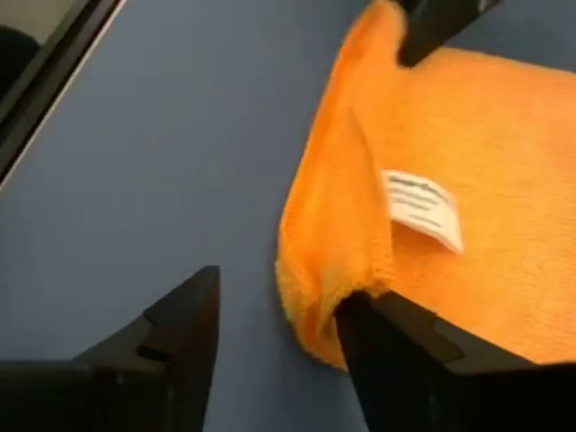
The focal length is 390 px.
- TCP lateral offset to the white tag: 5 cm right
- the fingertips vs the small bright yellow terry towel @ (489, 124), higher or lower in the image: lower
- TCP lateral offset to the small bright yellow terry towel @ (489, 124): 10 cm right
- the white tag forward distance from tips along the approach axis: 3 cm
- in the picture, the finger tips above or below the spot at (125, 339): above
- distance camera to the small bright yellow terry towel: 17 cm
